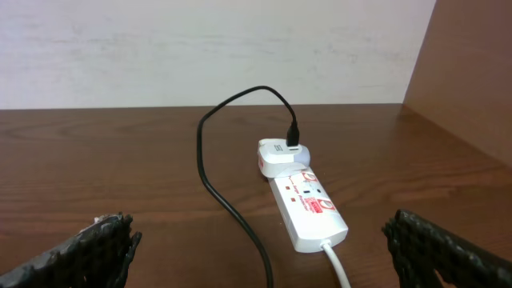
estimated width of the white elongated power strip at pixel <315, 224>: 6.6 centimeters
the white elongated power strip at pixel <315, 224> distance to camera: 28.6 centimeters
